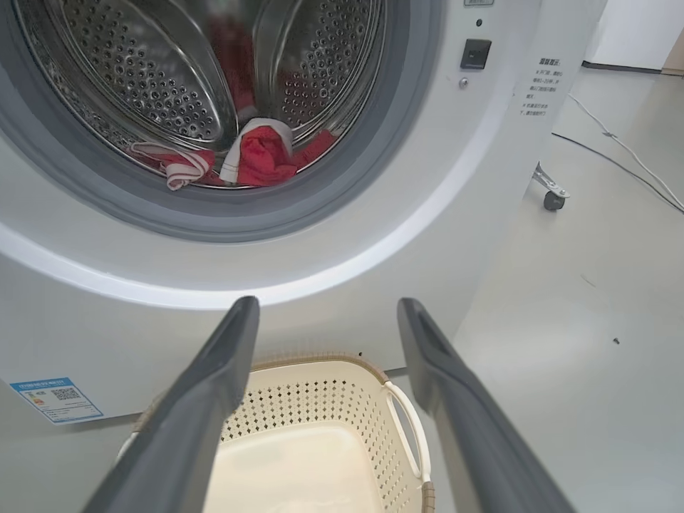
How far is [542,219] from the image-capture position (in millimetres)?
916

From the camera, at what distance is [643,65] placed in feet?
8.428

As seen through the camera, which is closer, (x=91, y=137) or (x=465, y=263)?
(x=91, y=137)

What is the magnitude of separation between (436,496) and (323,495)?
0.137 m

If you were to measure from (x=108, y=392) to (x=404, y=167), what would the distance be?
411 mm

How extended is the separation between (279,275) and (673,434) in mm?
626

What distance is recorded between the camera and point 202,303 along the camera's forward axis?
0.337 metres

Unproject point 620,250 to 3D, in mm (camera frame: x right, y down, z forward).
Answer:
(679, -14, 841)

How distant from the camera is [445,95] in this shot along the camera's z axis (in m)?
0.265

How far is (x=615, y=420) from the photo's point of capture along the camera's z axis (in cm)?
51.1

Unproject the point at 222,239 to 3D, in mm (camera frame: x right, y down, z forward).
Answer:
(-108, -14, 311)

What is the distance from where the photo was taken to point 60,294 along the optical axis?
284 mm

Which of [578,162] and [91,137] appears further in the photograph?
[578,162]

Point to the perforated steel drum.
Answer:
[149, 71]

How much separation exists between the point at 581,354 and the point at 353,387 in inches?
17.48

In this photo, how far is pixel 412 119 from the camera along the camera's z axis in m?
0.271

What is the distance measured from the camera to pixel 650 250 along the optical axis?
2.787 ft

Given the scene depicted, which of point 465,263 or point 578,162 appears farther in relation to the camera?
point 578,162
